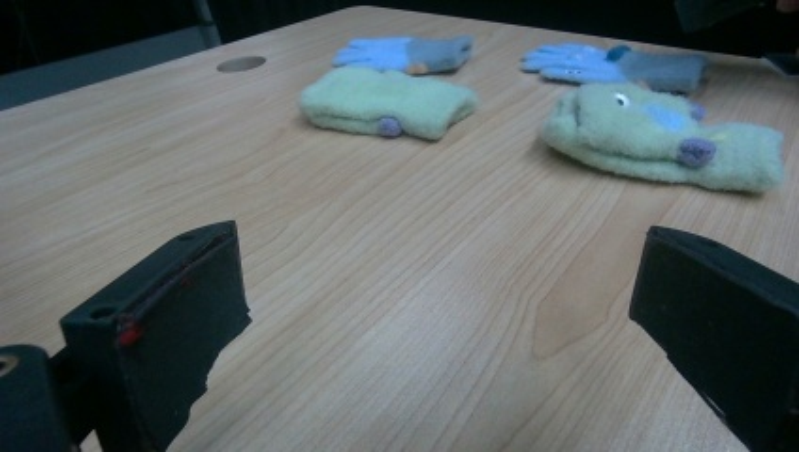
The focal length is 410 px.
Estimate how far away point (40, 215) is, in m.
0.23
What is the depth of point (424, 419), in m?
0.13
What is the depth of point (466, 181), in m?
0.23
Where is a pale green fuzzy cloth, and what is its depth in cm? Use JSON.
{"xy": [624, 127], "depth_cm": 21.1}
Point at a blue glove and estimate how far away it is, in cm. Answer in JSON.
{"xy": [575, 63], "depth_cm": 32.6}
